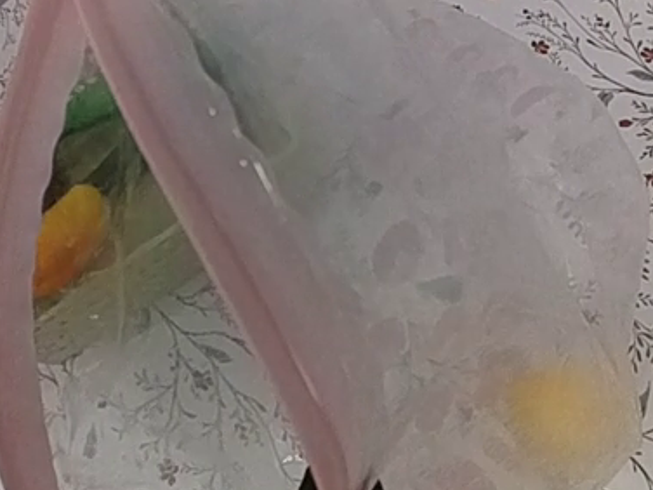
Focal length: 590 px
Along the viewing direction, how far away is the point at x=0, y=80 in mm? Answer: 603 millimetres
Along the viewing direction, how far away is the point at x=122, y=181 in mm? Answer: 461 millimetres
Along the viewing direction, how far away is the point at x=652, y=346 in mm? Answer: 337 millimetres
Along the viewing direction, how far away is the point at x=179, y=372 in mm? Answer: 423 millimetres
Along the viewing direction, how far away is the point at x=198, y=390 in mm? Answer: 415 millimetres
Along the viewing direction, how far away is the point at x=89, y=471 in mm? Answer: 416 millimetres
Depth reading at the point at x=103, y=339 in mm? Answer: 450 millimetres
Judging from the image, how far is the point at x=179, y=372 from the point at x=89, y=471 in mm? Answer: 114 millimetres
